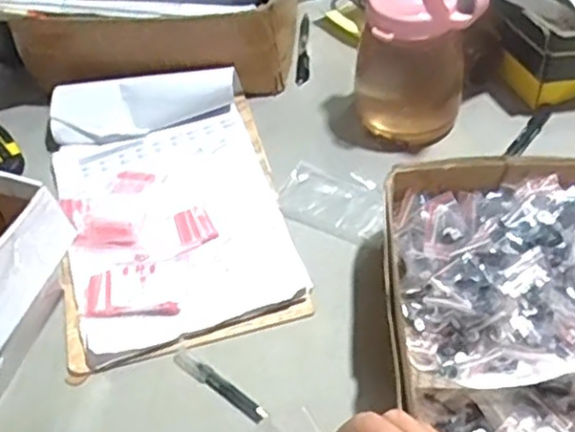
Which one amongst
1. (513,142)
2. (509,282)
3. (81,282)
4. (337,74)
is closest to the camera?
(509,282)

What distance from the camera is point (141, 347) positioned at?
2.025 ft

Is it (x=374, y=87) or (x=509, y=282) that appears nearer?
(x=509, y=282)

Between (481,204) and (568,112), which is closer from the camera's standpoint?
(481,204)

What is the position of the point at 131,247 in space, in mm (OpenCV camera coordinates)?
(-152, 30, 683)

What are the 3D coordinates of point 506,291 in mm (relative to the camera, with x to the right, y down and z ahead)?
(184, 63, 583)

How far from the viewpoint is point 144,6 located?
2.559 feet

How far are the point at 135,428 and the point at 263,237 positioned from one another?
219 mm

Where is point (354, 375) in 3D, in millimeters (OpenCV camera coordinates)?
(58, 136, 595)

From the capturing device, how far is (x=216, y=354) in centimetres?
61.6

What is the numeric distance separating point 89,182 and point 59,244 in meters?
0.160

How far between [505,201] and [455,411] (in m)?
0.193

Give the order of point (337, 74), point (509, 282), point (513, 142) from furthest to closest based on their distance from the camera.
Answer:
point (337, 74), point (513, 142), point (509, 282)

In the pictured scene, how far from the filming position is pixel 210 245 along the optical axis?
68.5 cm

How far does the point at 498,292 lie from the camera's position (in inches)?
22.97

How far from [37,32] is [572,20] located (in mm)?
603

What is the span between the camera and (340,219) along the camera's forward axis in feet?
2.275

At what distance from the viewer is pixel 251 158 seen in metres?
0.759

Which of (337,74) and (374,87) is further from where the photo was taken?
(337,74)

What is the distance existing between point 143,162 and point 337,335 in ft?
0.970

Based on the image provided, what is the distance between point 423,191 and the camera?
63.6cm

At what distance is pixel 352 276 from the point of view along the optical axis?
2.160 feet

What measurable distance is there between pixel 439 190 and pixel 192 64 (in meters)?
0.346
